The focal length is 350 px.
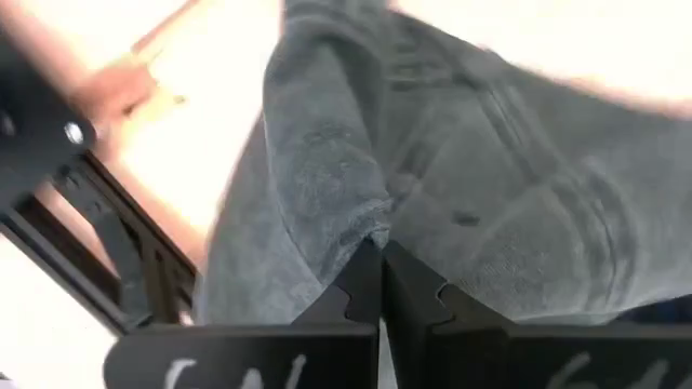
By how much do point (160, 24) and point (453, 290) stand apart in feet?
0.852

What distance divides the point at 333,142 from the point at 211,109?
14.4 centimetres

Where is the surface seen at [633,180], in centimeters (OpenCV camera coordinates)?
(22.9, -1.5, 27.9)

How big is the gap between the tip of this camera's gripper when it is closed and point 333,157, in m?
0.058

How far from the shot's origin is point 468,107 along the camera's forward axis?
0.270 m

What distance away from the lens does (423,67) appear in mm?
257

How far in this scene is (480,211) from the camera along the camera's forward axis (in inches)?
10.16

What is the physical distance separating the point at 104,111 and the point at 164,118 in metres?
0.040

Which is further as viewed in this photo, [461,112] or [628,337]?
[461,112]

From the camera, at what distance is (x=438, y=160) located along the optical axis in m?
0.261

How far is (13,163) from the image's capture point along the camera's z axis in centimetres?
23.2

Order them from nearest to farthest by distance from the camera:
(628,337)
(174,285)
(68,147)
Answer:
(628,337) → (68,147) → (174,285)

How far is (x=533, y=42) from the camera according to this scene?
0.884 ft

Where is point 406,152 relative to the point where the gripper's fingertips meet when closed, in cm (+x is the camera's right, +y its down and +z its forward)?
(3.2, -5.3, 14.7)

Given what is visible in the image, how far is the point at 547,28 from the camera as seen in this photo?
265 mm

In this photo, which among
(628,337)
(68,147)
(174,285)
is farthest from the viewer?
(174,285)

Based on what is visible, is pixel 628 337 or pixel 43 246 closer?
pixel 628 337

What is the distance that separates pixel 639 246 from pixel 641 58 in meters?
0.152

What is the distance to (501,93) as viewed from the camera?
26.9cm

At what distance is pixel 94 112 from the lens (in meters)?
0.246

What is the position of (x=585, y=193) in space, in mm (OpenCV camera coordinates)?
(185, -4, 271)

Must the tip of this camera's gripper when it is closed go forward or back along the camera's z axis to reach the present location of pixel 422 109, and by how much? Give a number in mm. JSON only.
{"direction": "forward", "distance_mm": 152}

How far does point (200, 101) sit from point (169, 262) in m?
0.126

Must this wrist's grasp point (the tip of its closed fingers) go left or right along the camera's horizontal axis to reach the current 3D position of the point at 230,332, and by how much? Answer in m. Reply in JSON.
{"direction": "left", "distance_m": 0.022}

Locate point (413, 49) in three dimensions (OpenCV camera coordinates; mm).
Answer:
(47, -108, 252)

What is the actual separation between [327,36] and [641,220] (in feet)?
0.908
